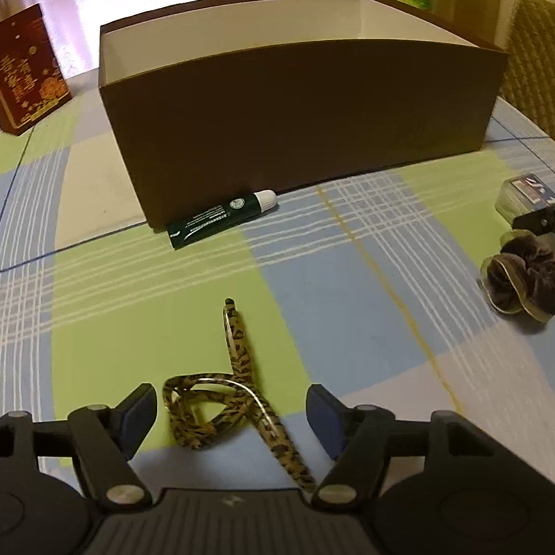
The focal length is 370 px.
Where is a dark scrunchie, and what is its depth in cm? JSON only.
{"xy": [523, 286], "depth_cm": 16.5}
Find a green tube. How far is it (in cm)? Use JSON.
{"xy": [222, 219], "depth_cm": 25.0}
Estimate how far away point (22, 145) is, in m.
0.372
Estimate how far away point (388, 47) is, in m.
0.172
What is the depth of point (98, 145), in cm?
34.1
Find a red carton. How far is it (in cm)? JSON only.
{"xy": [23, 68], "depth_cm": 32.4}
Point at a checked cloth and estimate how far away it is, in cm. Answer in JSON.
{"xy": [84, 305], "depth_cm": 23.7}
